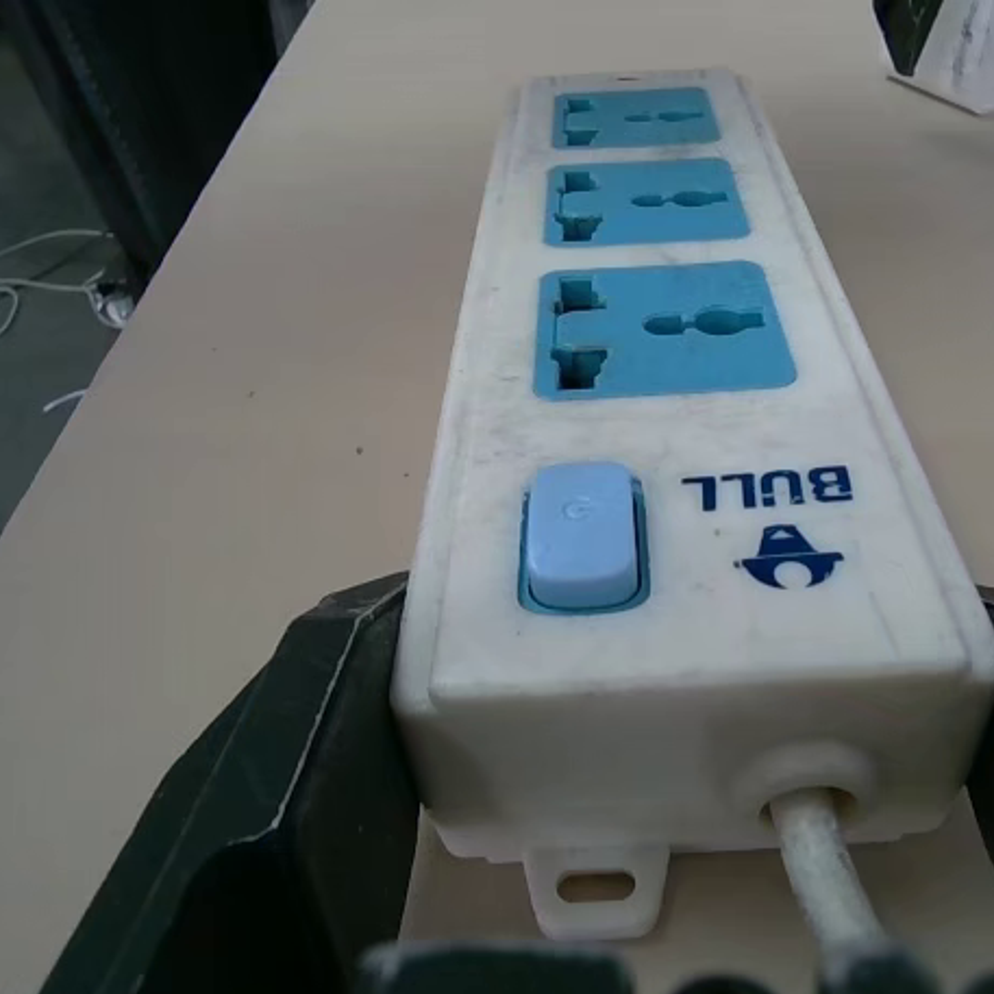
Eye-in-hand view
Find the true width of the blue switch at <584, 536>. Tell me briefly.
roughly 12 millimeters
